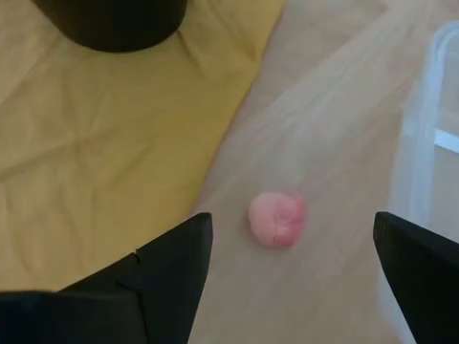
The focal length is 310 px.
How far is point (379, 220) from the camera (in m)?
0.104
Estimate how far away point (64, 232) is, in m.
0.140
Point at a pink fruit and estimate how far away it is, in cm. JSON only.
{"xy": [277, 219], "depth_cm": 15.3}
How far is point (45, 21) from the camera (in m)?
0.176
